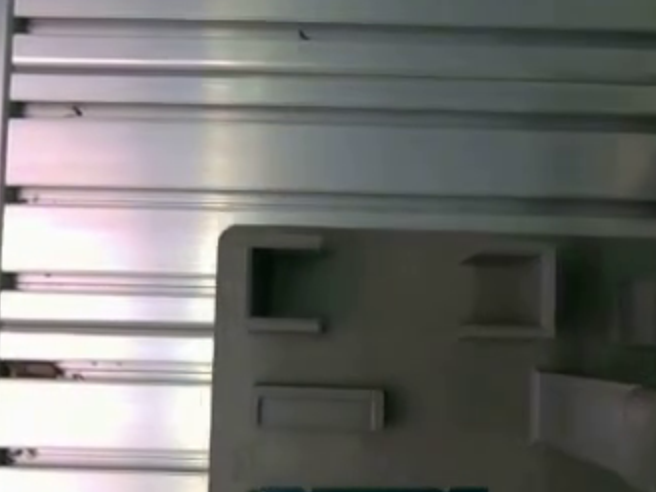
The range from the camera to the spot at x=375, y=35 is 37cm.
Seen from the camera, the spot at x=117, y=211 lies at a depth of 36cm.
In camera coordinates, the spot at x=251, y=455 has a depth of 34cm.
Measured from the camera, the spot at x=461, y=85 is 37cm away.
